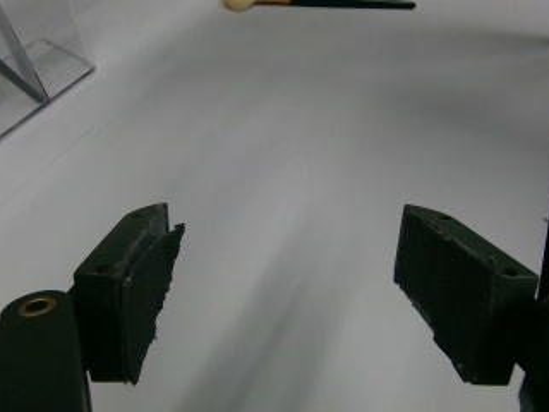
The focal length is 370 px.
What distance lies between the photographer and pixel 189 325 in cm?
17.1

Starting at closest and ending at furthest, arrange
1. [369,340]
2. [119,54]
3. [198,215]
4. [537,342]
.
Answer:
[537,342], [369,340], [198,215], [119,54]

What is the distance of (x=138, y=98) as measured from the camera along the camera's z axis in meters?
0.240

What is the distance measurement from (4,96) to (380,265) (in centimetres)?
22.9

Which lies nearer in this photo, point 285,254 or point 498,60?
point 285,254

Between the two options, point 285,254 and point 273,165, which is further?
point 273,165

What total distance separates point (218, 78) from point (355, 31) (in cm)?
12.3

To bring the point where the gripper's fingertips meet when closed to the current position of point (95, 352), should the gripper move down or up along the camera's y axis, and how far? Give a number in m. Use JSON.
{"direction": "down", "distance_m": 0.020}

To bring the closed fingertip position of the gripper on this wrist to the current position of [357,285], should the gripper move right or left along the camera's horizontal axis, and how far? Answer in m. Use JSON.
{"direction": "right", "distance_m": 0.039}

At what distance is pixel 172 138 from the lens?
226 mm

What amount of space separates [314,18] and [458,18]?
4.96 inches

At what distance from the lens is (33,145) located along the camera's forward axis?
0.213 meters

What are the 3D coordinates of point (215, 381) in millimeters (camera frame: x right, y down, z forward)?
(-26, 76, 160)

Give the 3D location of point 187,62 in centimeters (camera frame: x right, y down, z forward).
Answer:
(-6.2, -10.3, 26.3)

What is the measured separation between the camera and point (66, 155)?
0.695 feet

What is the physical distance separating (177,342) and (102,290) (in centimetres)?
11.2

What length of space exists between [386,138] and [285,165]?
71 millimetres

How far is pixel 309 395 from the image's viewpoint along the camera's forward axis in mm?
162

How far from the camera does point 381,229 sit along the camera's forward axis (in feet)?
0.686

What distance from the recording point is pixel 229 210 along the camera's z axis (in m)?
0.205

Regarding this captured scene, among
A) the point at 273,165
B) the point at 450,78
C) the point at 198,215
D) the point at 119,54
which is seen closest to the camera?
the point at 198,215

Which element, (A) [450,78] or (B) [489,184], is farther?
(A) [450,78]

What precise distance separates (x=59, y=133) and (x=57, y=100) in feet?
0.094

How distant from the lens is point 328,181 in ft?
0.729

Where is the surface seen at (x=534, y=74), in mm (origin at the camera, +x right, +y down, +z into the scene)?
(197, -100, 293)

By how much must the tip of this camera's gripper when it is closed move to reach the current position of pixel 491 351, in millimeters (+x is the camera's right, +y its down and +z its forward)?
(39, 20, -40)

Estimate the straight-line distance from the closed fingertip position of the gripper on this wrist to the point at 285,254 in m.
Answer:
0.083
